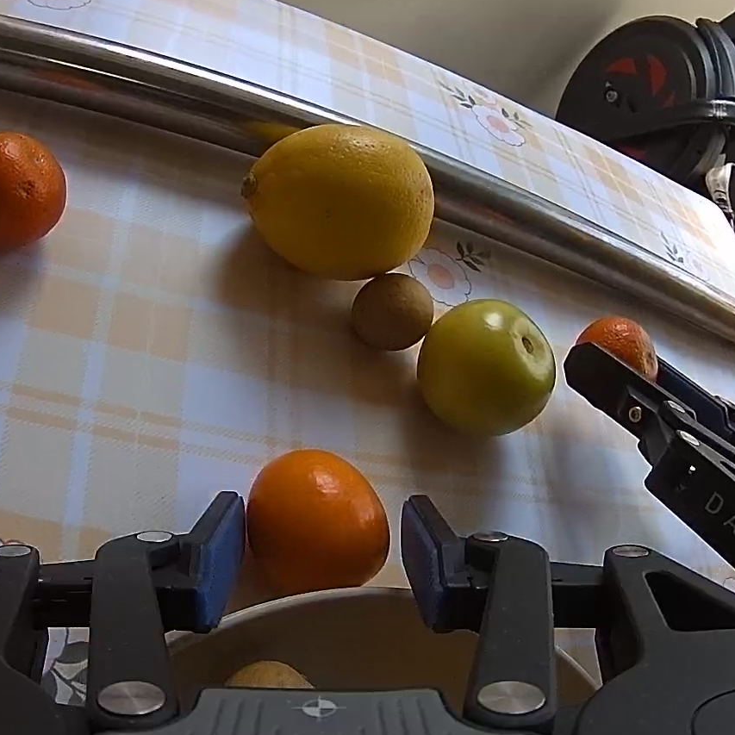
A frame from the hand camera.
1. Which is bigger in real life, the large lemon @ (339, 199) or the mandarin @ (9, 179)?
large lemon
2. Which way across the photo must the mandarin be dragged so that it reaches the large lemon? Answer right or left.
right
